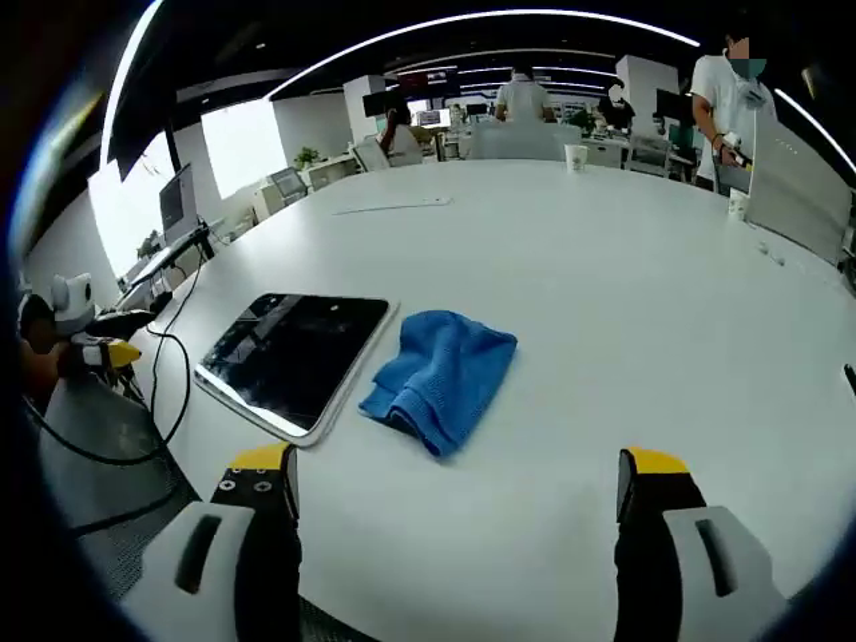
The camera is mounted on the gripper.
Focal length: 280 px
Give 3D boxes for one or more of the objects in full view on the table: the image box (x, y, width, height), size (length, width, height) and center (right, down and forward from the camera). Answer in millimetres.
1. blue cloth: [360, 310, 158, 147]; [95, 78, 29]; [6, 36, 187] mm

